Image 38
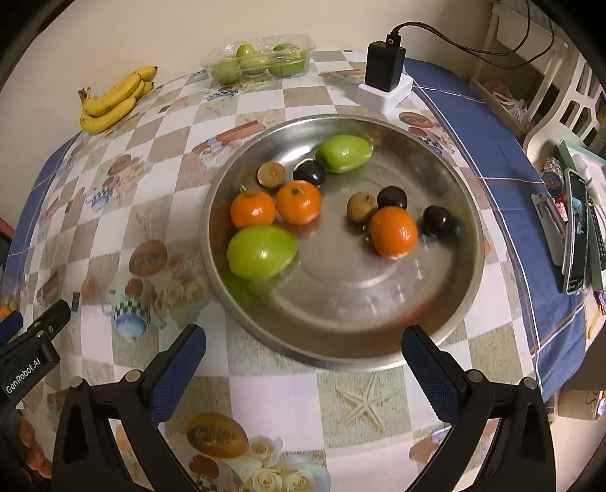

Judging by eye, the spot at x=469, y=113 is 26.4 centimeters from the camera.
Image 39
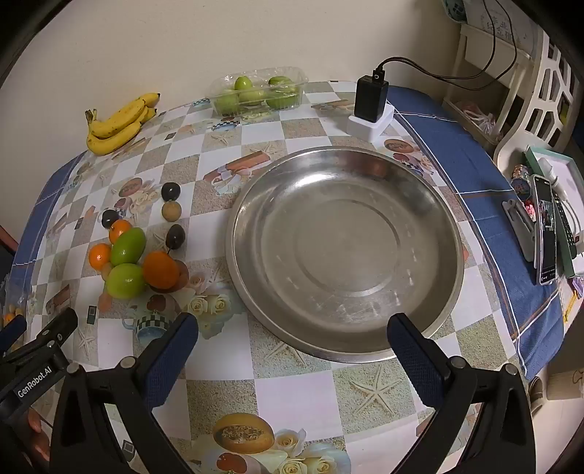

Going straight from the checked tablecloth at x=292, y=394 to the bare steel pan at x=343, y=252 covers 14.2 centimeters.
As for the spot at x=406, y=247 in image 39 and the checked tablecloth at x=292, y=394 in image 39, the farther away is the spot at x=406, y=247 in image 39.
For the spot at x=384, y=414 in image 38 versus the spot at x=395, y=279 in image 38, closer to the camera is the spot at x=384, y=414 in image 38.
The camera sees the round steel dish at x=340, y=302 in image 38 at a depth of 17.2 centimeters.
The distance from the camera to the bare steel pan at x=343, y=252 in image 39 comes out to 22.0 centimeters.
